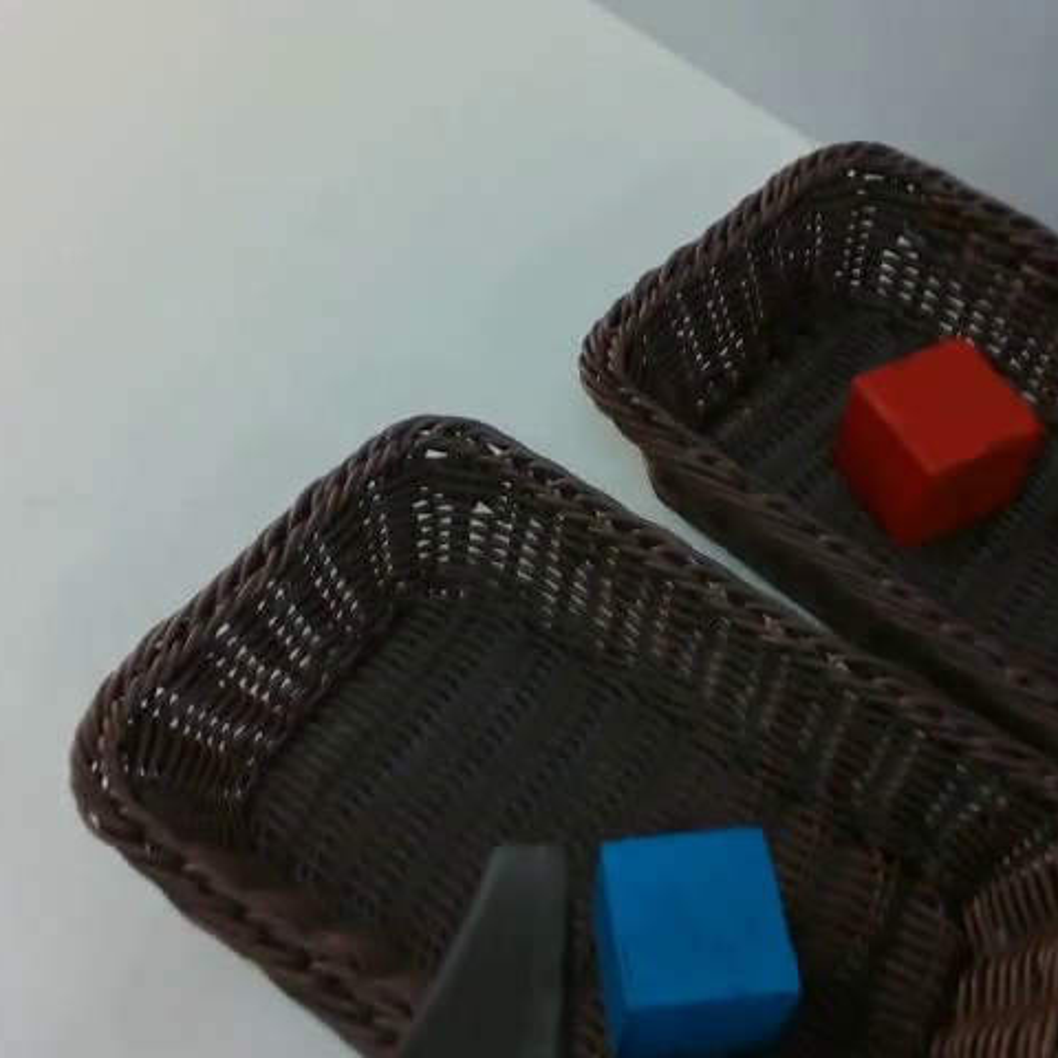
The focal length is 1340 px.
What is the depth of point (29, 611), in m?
0.510
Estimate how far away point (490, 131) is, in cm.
67.2
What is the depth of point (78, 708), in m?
0.487
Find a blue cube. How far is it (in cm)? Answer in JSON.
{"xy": [693, 942], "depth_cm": 37.7}
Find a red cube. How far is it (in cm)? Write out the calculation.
Pixel: (935, 437)
Opposite edges: (853, 489), (1013, 389)
Size in the image = sqrt((1013 - 853)**2 + (489 - 389)**2) = 189 px
True size ~ 6.7 cm
Distance from the camera = focal length * true size / size in the image = 1340 * 6.7 / 189 = 47.5 cm
